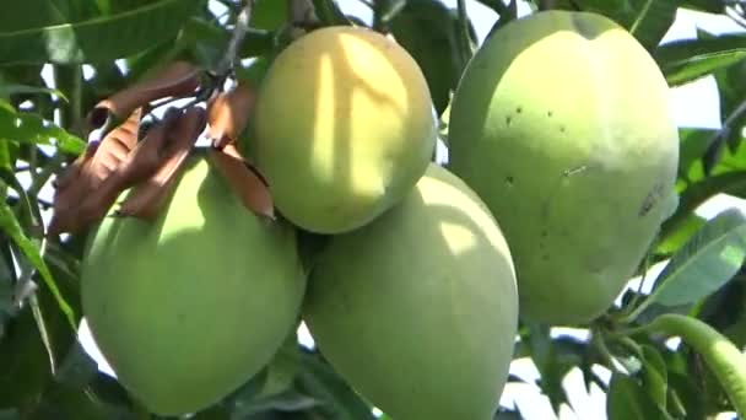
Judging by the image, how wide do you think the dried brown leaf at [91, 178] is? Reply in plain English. Looks like 20mm.
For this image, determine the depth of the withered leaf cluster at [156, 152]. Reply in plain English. I'd estimate 1016mm.
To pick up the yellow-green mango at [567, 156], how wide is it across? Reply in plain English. 95mm
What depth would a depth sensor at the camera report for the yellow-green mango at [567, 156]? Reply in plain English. That's 1101mm.
